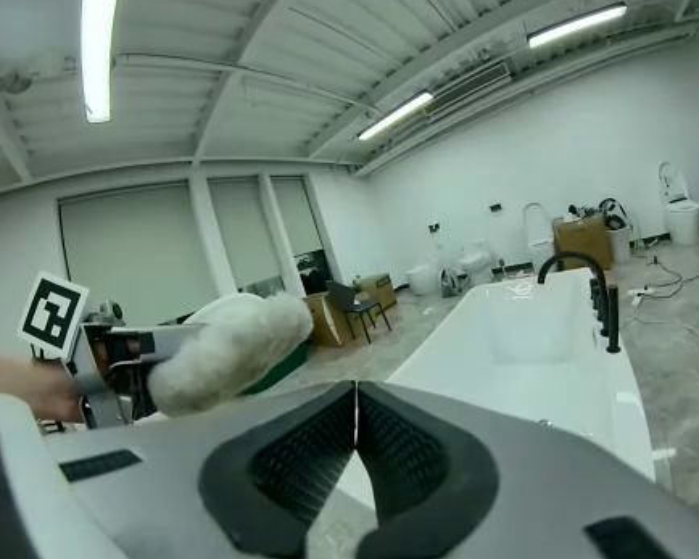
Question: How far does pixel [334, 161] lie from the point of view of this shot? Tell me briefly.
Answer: Pixel [334, 161] sits about 12.7 feet away.

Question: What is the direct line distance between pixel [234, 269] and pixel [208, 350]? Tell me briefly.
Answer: It's about 10.0 feet.

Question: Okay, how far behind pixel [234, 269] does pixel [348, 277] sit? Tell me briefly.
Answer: Around 3.3 feet deeper.

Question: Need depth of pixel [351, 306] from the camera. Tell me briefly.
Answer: Maybe 8.5 feet.

